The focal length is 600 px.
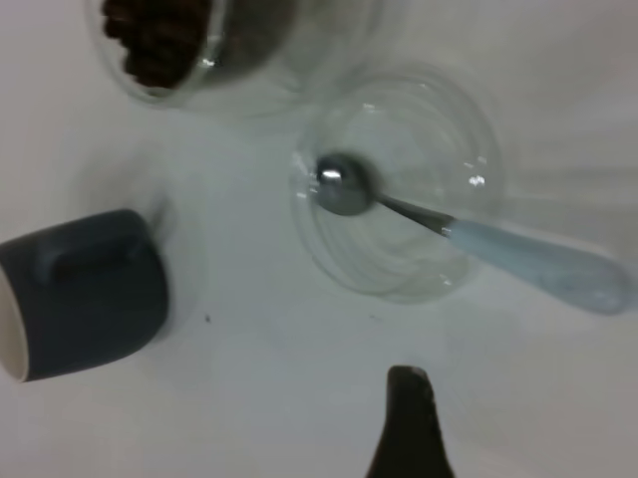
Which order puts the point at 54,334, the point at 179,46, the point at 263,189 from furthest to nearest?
1. the point at 54,334
2. the point at 263,189
3. the point at 179,46

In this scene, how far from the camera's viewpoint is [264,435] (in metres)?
0.347

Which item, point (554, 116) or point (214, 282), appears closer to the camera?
point (554, 116)

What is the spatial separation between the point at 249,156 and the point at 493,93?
0.135m

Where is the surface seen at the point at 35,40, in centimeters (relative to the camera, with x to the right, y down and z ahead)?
(-20.6, -15.1, 45.3)

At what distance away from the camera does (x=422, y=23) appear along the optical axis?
0.218 m

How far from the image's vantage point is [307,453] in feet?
1.053

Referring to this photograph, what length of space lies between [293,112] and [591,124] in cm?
13.2

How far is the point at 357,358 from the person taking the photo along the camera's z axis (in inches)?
10.93

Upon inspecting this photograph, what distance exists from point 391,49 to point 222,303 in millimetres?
180

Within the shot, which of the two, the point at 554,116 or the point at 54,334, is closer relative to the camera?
the point at 554,116

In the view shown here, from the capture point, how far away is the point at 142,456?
479 millimetres

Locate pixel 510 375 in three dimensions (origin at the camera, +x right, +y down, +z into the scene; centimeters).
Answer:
(7.2, 4.8, 22.1)

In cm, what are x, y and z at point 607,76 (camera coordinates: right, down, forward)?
(8.5, -4.9, 17.8)

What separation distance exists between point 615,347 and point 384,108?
118 millimetres

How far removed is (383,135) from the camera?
0.241 meters

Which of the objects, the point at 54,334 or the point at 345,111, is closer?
the point at 345,111

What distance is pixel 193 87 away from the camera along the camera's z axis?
20.1 centimetres

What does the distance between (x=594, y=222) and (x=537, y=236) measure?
0.063 ft

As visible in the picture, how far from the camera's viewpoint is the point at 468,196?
8.63 inches

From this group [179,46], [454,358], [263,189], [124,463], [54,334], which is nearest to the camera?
[179,46]

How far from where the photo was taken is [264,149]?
29.4cm

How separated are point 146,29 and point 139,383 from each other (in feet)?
0.996
